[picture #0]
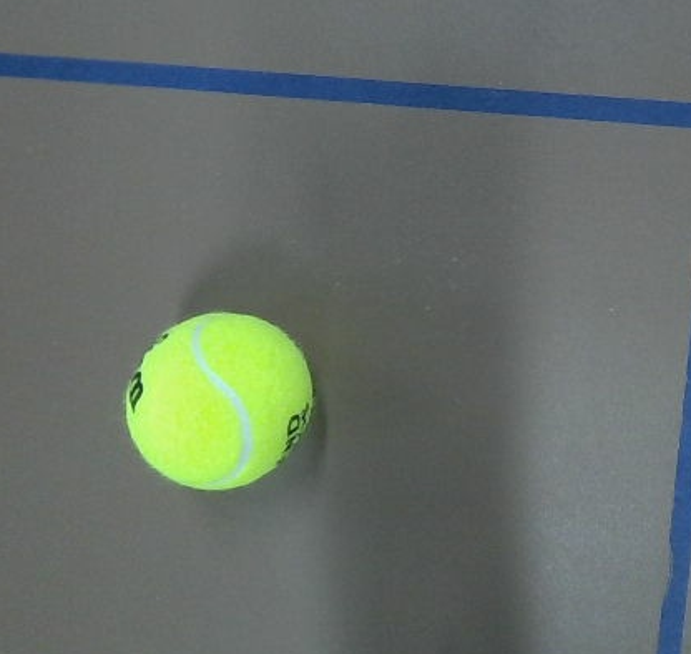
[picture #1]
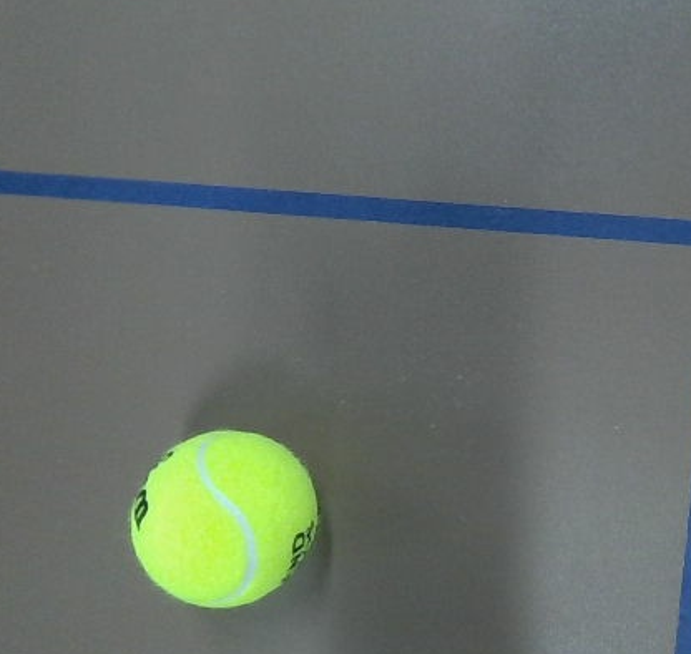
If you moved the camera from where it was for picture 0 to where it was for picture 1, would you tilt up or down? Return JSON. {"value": "up"}
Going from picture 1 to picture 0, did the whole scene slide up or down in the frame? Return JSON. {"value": "up"}
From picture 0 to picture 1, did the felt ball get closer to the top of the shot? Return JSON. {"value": "no"}
